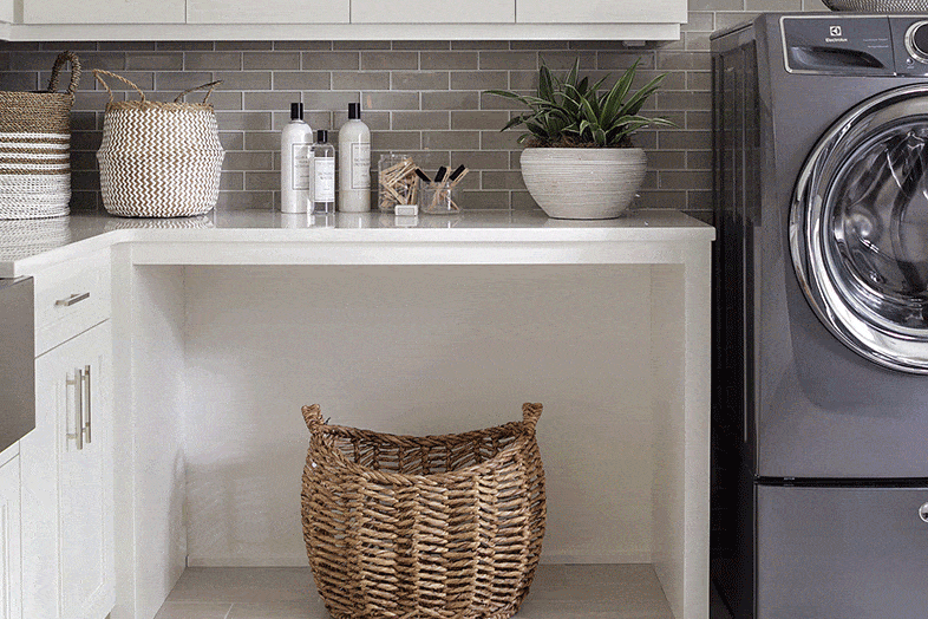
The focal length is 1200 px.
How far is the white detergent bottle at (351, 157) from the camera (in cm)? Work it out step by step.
Opposite edges: (354, 102), (353, 212)
Actual size ≈ 27.3 cm
Size in the image = sqrt((354 - 353)^2 + (212 - 102)^2) = 110 px
Depth = focal length * actual size / size in the image = 1200 * 27.3 / 110 = 297.8 cm
